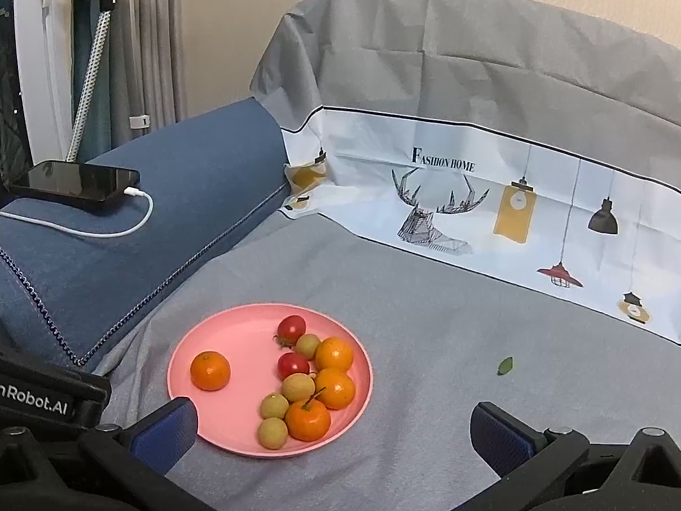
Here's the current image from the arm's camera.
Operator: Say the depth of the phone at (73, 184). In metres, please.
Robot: 0.382 m
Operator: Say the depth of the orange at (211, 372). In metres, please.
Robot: 0.385 m
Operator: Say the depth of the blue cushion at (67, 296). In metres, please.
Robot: 0.335 m
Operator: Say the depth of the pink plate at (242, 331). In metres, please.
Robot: 0.459 m
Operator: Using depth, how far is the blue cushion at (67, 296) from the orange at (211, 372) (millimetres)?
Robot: 158 mm
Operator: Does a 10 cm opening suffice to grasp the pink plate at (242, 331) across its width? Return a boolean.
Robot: false
